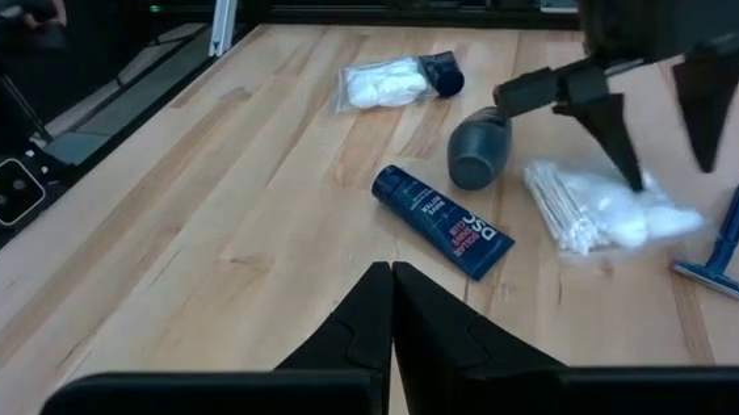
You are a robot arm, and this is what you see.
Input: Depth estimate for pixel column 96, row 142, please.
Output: 42.9 cm
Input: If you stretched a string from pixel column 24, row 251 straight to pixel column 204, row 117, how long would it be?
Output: 20.7 cm
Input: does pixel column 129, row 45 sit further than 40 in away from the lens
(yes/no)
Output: Yes
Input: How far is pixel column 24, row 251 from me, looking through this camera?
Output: 33.0 cm
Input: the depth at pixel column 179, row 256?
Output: 31.3 cm
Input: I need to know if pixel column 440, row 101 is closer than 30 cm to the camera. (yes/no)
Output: No
